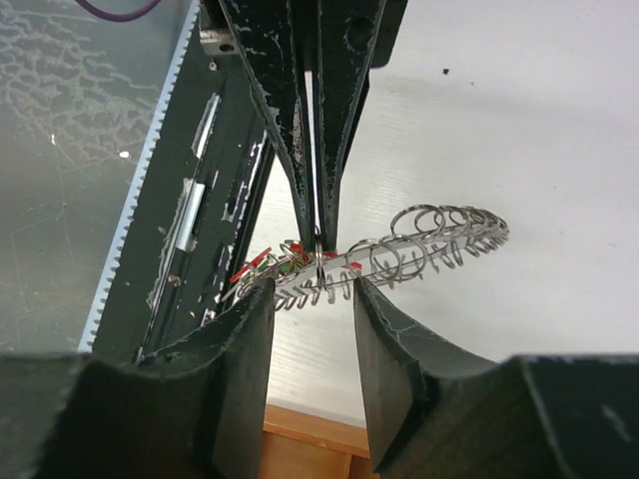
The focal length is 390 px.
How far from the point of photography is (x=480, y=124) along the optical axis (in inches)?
14.86

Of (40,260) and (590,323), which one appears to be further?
(40,260)

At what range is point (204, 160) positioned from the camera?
40.1cm

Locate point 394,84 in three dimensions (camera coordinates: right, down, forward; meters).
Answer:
(0.077, -0.159, 0.394)

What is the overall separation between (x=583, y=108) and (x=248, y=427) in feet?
1.388

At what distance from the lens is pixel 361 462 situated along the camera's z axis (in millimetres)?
333

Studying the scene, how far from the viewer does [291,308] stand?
0.365 metres

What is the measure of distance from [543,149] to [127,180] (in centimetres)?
41.6

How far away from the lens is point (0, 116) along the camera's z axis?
43.4 cm

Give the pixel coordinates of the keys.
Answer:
[265, 263]

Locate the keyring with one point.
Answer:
(429, 240)

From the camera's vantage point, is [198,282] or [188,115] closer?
[198,282]

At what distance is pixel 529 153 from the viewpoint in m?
0.368

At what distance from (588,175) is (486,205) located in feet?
0.319

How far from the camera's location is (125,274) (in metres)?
0.387

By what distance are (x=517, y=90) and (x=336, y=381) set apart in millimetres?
329

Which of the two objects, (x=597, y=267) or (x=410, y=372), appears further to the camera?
(x=597, y=267)

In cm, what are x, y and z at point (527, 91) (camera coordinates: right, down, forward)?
(20.4, -14.6, 37.8)

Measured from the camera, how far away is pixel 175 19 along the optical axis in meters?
0.433
